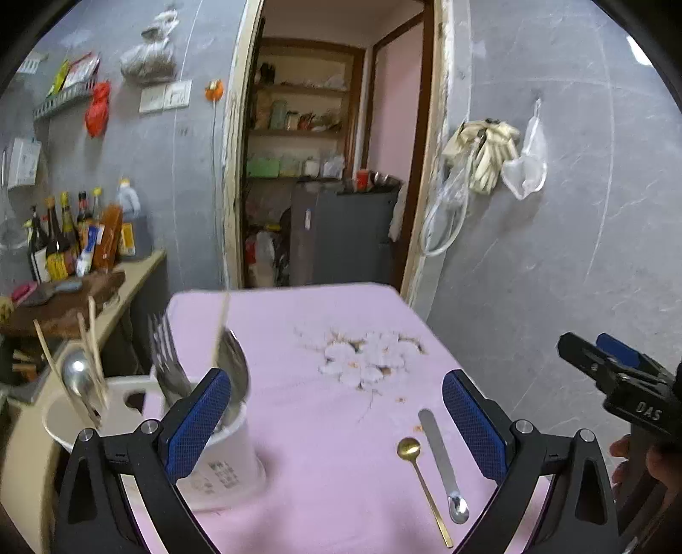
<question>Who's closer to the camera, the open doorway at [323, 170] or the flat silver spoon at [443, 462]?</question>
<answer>the flat silver spoon</answer>
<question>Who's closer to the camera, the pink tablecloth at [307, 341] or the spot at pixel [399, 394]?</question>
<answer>the spot at pixel [399, 394]</answer>
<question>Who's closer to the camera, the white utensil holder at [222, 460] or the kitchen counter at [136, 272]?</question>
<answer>the white utensil holder</answer>
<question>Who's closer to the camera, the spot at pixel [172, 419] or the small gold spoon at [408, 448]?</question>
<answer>the spot at pixel [172, 419]</answer>
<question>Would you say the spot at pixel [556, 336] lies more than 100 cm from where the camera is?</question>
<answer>no</answer>
